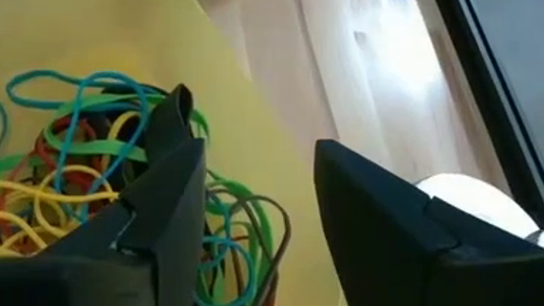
hand-frame displacement to the little yellow bin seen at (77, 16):
8.4 cm to the left, 0.8 cm up, 12.9 cm forward
